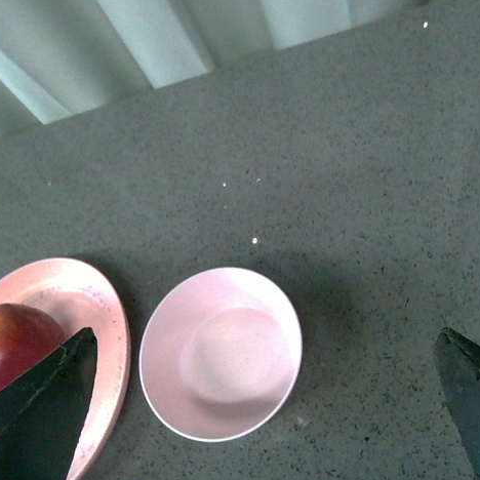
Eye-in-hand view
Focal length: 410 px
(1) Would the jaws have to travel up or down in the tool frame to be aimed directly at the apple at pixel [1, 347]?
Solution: down
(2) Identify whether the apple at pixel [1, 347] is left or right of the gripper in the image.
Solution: left
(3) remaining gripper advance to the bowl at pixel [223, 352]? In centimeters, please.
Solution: 16 cm
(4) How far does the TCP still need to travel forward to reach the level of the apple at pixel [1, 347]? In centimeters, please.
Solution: 16 cm
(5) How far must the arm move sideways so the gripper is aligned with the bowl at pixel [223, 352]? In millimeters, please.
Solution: 16 mm to the left
